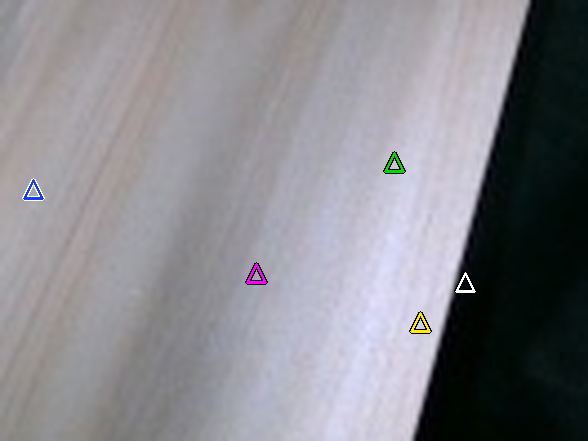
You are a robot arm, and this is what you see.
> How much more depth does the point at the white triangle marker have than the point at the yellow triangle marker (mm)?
74
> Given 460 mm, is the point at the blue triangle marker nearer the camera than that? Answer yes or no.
yes
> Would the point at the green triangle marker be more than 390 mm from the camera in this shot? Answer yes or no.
no
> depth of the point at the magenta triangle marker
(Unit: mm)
205
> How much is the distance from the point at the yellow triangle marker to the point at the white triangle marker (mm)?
77
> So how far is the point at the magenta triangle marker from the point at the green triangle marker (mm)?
43
